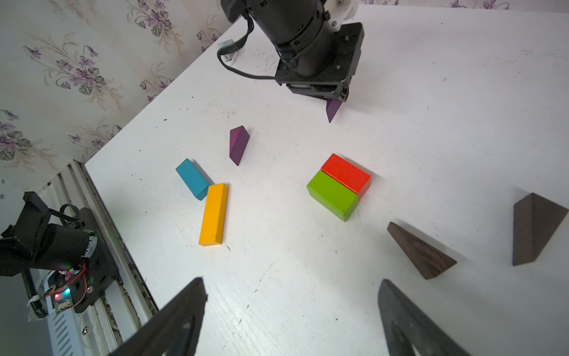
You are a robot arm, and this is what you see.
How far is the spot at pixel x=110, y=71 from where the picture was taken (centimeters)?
That's 50.9 centimeters.
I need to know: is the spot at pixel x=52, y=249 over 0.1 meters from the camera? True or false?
true
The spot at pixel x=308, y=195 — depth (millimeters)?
Roughly 294 millimeters.
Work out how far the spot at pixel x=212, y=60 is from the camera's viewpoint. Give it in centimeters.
57.0 centimeters or so.
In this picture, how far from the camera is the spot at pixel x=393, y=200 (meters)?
Around 0.257 meters.
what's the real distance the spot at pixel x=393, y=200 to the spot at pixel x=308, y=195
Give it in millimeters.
It's about 111 millimeters.
